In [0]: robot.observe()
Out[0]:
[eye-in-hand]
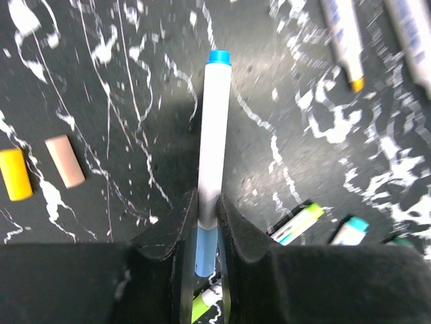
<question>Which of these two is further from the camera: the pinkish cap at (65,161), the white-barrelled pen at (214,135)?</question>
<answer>The pinkish cap.</answer>
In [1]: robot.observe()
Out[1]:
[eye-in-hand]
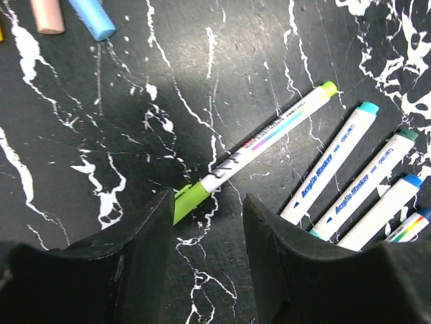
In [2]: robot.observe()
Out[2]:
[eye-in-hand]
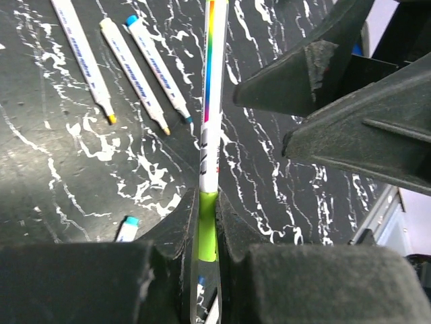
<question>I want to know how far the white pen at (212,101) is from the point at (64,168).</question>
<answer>About 14.1 centimeters.</answer>
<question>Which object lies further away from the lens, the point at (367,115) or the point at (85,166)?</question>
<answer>The point at (85,166).</answer>
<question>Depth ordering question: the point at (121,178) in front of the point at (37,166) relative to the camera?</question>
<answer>No.</answer>
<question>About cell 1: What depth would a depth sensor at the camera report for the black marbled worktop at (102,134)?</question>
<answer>About 15.7 centimeters.</answer>
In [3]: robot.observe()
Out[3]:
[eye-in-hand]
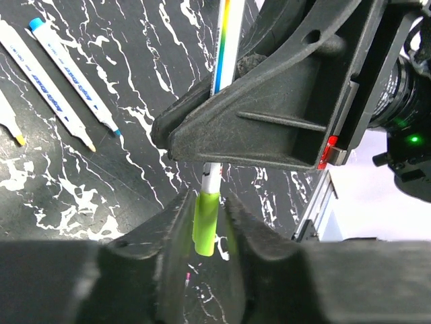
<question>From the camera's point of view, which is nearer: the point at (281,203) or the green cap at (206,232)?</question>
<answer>The green cap at (206,232).</answer>
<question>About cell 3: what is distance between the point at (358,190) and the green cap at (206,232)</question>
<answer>About 65.6 centimeters.</answer>
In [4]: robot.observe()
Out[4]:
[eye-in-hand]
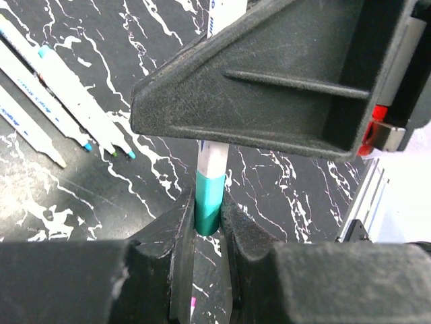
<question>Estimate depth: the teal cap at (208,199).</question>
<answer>About 11.7 centimeters.</answer>
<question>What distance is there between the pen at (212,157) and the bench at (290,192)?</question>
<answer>About 29.2 centimeters.</answer>
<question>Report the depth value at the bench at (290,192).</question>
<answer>About 37.3 centimeters.</answer>
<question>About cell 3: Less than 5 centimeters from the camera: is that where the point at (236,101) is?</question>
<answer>No.</answer>
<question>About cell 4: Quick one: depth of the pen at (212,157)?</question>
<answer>About 10.7 centimeters.</answer>
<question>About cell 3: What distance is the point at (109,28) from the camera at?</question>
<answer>About 26.6 centimeters.</answer>
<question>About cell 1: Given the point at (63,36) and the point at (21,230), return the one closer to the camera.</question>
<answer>The point at (63,36).</answer>
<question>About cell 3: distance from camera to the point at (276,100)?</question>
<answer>About 12.9 centimeters.</answer>
